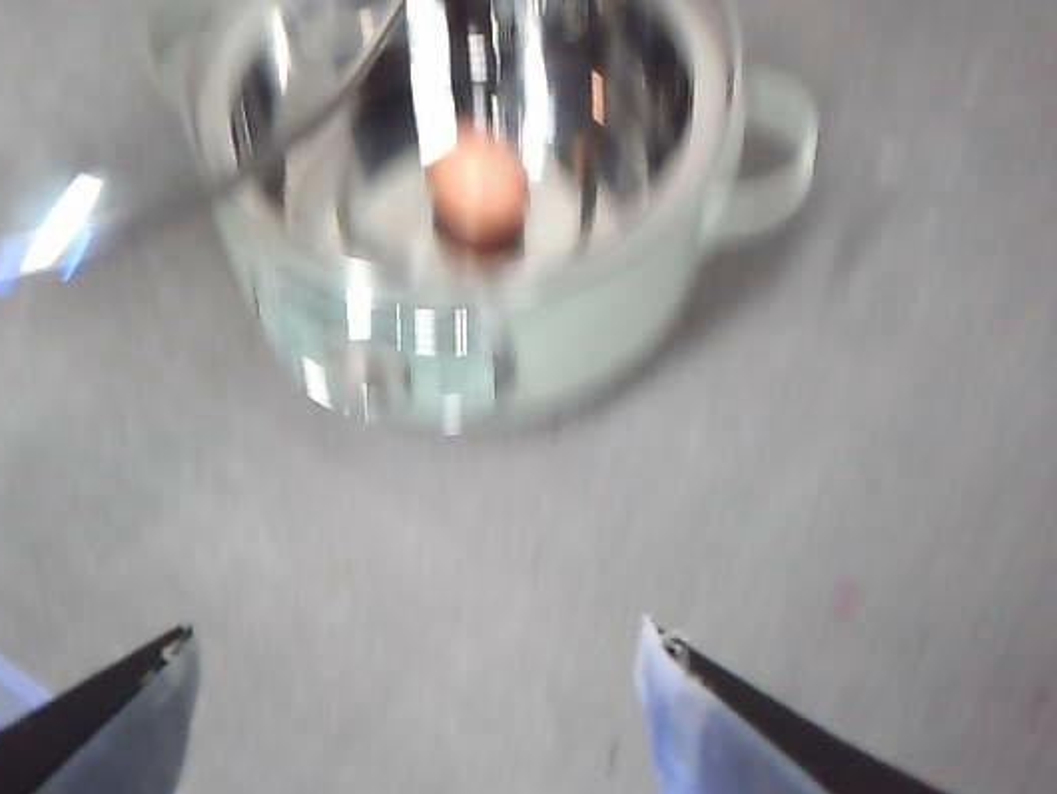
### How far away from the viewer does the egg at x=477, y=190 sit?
46.7 cm or so.

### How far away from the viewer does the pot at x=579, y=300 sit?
35.6 cm or so.

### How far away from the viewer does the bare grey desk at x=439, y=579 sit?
43.7 cm or so.

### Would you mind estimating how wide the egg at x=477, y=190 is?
About 5.2 cm, judging by the image.

